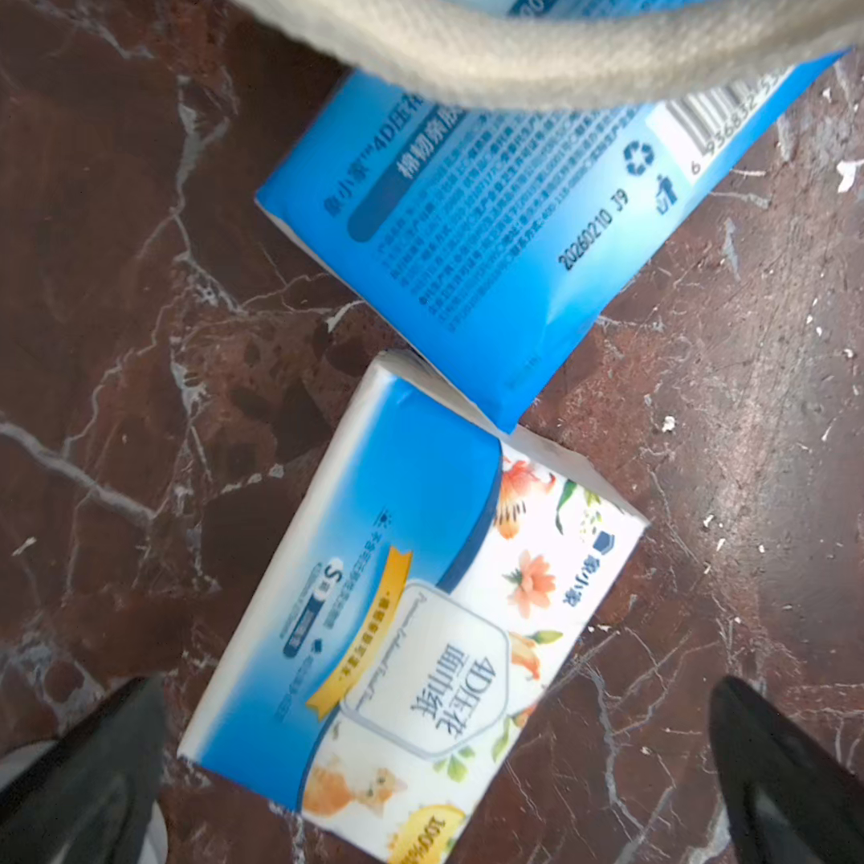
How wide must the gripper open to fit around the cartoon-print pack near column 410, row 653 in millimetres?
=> 86 mm
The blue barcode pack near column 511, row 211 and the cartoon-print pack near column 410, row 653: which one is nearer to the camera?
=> the blue barcode pack
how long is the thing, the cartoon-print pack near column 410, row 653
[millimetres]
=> 129 mm
